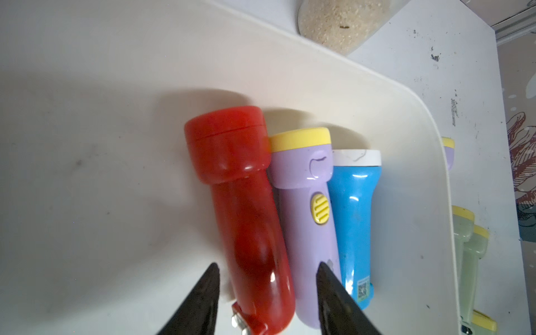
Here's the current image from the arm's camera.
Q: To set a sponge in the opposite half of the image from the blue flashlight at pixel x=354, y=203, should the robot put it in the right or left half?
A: left
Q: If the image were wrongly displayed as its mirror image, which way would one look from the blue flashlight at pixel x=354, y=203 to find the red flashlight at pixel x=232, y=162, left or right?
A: right
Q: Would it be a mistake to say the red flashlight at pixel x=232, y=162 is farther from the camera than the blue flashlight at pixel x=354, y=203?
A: yes
